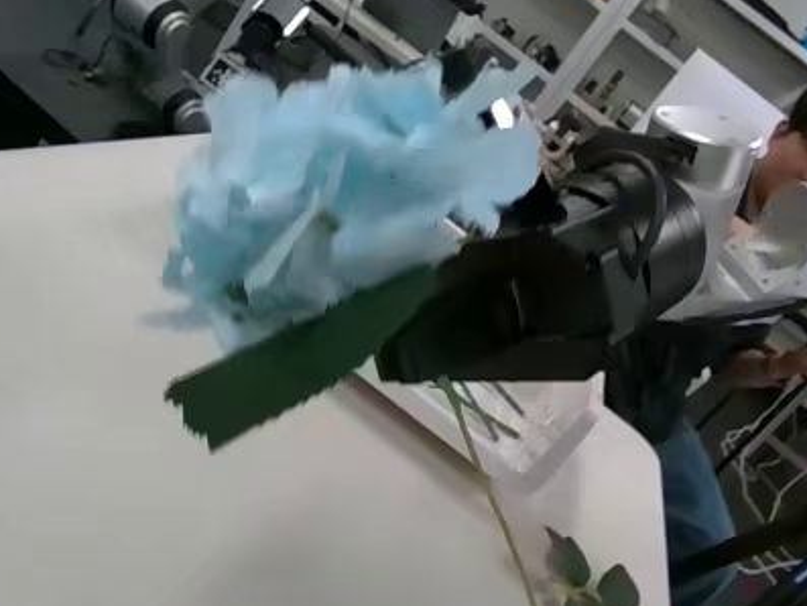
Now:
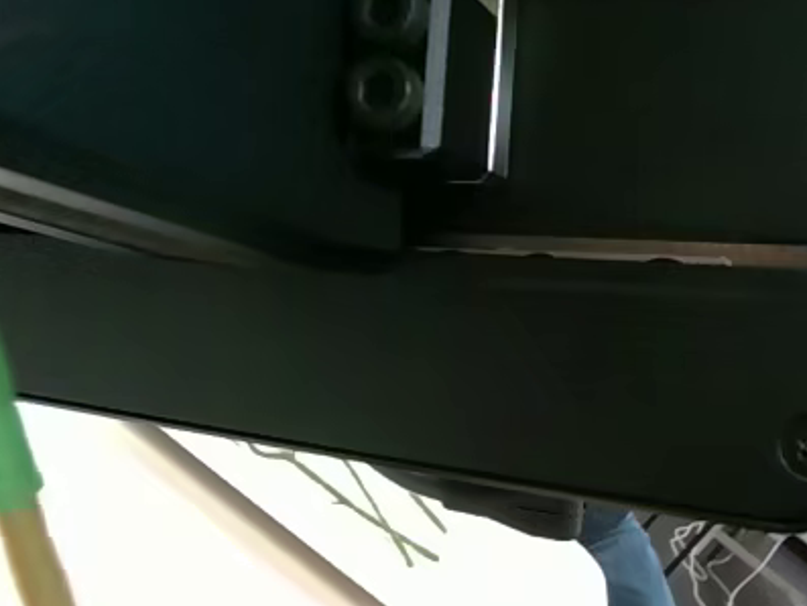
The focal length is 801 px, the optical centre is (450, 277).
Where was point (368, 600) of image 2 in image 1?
[464, 464]
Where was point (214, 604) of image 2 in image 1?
[349, 459]
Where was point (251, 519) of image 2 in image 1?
[368, 397]
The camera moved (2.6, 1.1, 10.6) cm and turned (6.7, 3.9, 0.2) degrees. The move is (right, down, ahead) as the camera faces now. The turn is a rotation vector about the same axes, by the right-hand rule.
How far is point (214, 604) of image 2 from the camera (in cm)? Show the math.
Same point in image 1: (349, 459)
Lens distortion: small
Corrected for the turn = (349, 459) rotated by (-6.7, -3.9, -0.2) degrees = (289, 564)
Parallax in x = 289 - 214 = 75 px
Pixels from centre = 289 - 450 = -161 px
Depth = (focal length · move right - pixels from centre · move ahead) / parallax = (801 · 2.6 - (-161) · 10.6) / 75 = (2082.6 - (-1706.6)) / 75 = 3789.2 / 75 = 50.5 cm
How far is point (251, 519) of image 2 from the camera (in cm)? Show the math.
Same point in image 1: (368, 397)
Lens distortion: small
Corrected for the turn = (368, 397) rotated by (-6.7, -3.9, -0.2) degrees = (310, 497)
Parallax in x = 310 - 251 = 59 px
Pixels from centre = 310 - 450 = -140 px
Depth = (focal length · move right - pixels from centre · move ahead) / parallax = (801 · 2.6 - (-140) · 10.6) / 59 = (2082.6 - (-1484)) / 59 = 3566.6 / 59 = 60.5 cm
